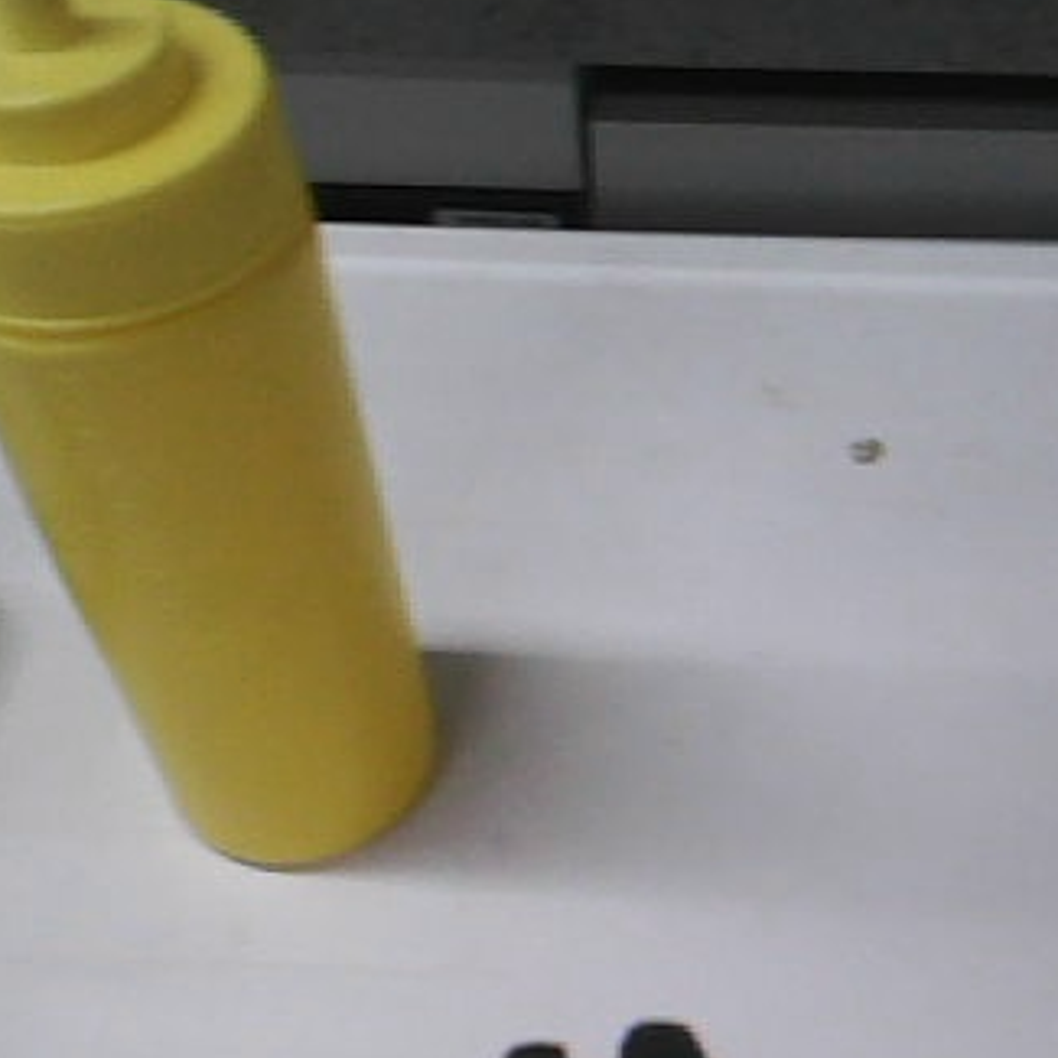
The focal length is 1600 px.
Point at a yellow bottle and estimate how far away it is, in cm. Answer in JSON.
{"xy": [73, 144], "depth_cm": 22.2}
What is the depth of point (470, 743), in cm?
36.6
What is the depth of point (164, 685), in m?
0.297
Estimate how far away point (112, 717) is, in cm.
37.4
